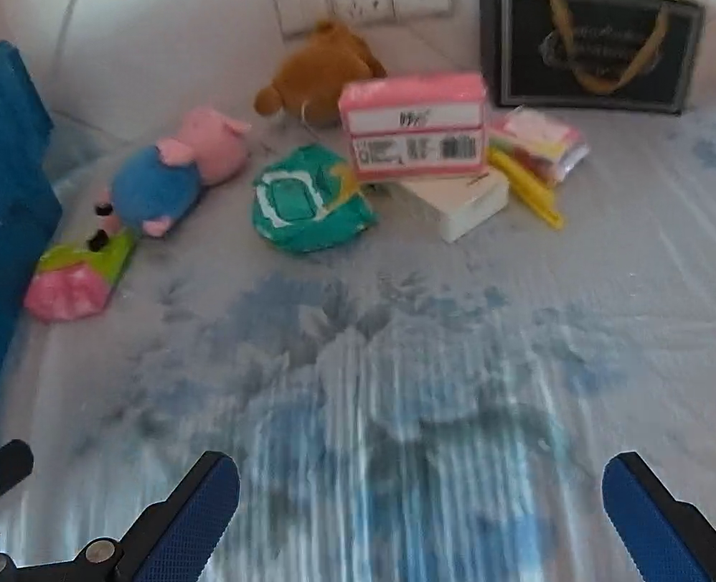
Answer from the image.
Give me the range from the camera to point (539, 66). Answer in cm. 45.9
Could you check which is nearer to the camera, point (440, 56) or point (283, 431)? point (283, 431)
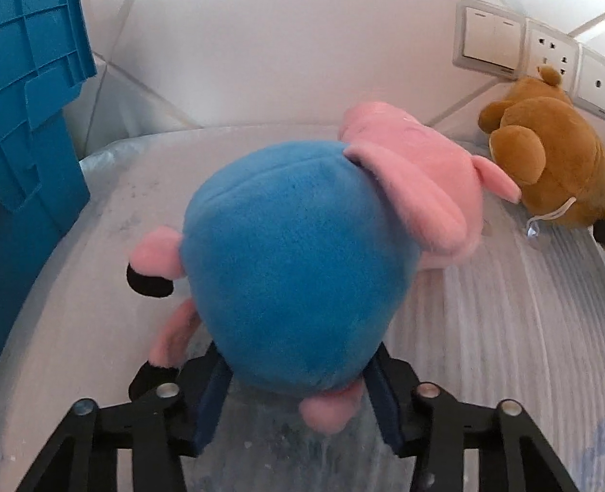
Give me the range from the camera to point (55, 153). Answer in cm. 19.6
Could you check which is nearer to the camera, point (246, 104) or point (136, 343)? point (136, 343)
